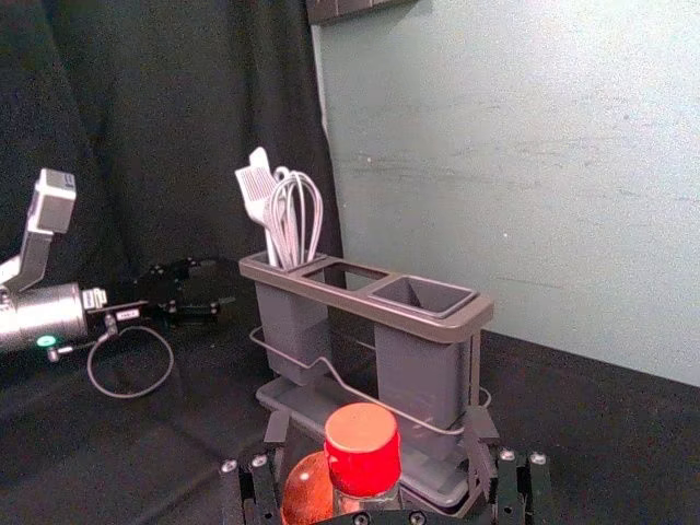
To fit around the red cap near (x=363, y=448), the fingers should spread 29 mm.
